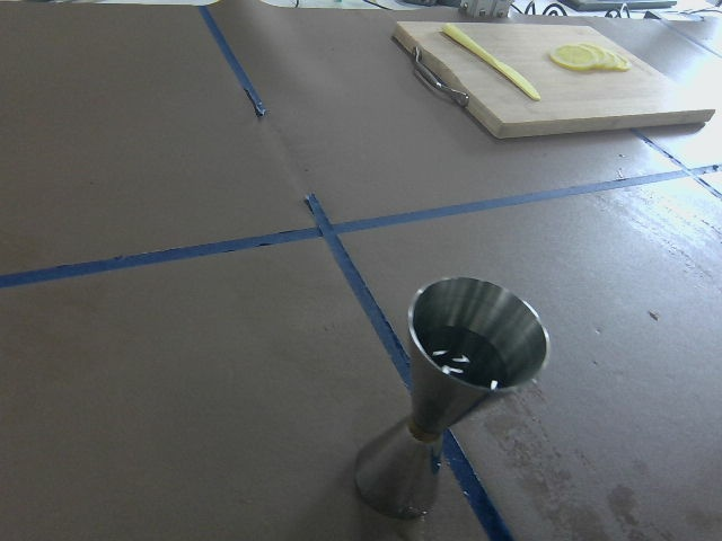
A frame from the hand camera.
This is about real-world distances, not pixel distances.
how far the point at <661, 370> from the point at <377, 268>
19.1 cm.
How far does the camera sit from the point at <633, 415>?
30.2 cm.
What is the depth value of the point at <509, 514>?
24.8 cm.
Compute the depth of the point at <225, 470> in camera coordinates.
23.9 cm.
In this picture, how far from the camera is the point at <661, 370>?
33.1 cm.
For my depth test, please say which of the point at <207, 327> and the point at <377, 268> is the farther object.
The point at <377, 268>.
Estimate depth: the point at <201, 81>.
48.2 cm.
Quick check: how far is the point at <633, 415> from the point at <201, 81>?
43.8 cm.
